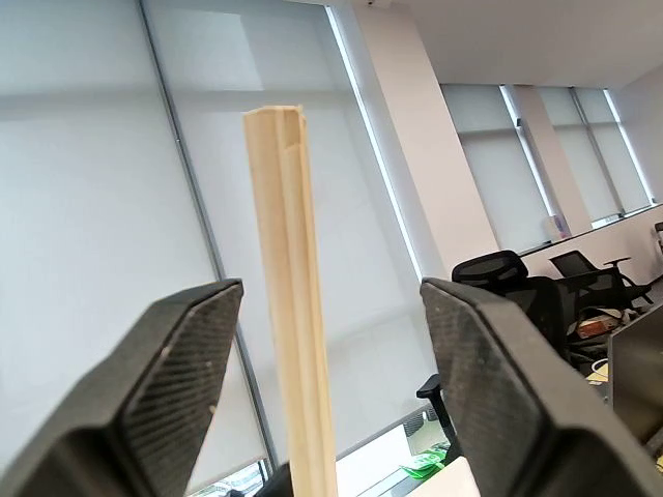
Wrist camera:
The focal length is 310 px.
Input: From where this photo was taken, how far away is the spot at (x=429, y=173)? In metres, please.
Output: Looks like 1.75 m.
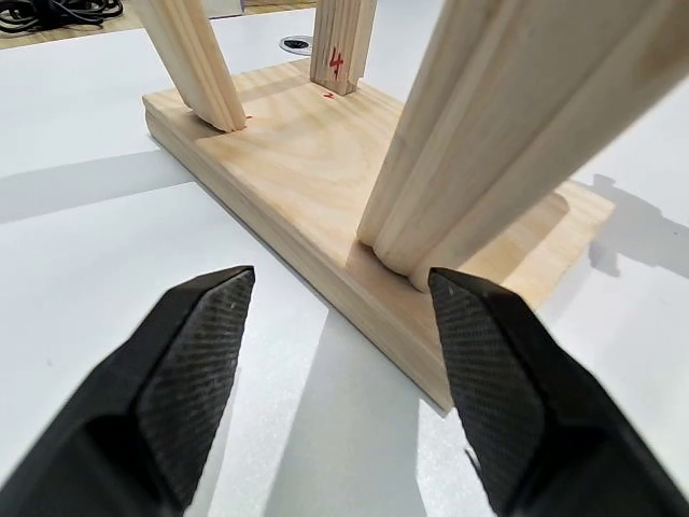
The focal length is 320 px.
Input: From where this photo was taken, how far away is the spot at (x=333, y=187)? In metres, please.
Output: Looks like 0.17 m.
